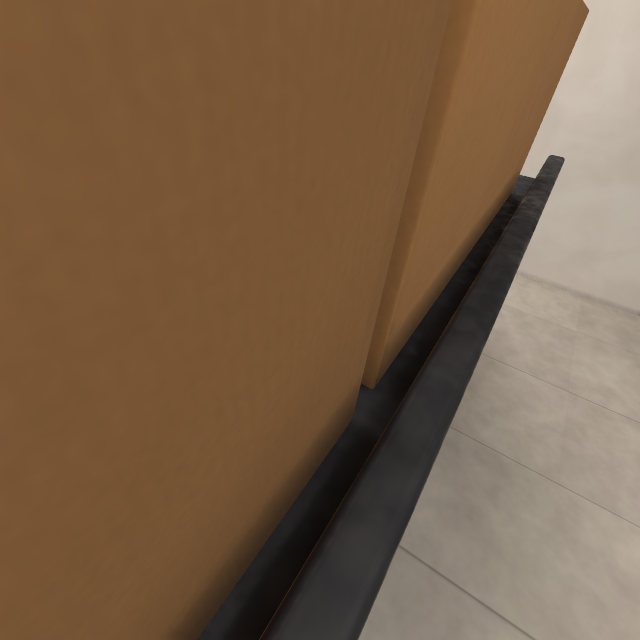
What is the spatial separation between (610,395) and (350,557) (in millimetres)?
2273

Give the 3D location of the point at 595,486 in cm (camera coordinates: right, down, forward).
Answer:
(115.3, 69.7, 151.6)

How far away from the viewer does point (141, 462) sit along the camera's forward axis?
0.127 m

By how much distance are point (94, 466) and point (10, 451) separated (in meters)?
0.028

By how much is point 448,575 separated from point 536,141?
249.5 centimetres

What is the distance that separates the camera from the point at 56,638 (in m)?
0.127

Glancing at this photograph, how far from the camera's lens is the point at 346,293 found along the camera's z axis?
0.232 m

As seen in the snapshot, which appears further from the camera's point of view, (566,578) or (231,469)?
(566,578)

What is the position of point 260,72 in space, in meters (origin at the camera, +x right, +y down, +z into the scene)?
(-0.017, -0.069, 0.101)

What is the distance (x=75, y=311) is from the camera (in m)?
0.084

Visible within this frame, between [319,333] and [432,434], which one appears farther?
[432,434]

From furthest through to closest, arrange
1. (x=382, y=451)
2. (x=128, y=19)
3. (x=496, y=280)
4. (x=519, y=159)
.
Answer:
(x=519, y=159) > (x=496, y=280) > (x=382, y=451) > (x=128, y=19)

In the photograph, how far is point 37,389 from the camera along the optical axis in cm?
8.4

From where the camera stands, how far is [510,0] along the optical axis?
0.273m

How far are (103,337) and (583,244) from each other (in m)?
3.074

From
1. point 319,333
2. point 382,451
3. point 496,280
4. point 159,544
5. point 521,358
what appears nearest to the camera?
point 159,544

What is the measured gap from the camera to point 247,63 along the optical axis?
0.096 m

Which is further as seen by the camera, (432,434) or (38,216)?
(432,434)

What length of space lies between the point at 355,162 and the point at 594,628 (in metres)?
1.668

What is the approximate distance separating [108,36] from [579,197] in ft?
9.748

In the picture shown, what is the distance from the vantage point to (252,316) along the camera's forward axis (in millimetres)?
149

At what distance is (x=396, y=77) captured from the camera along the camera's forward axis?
17.0 cm

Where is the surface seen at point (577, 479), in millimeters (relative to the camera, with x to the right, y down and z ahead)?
(1090, 675, 1534)
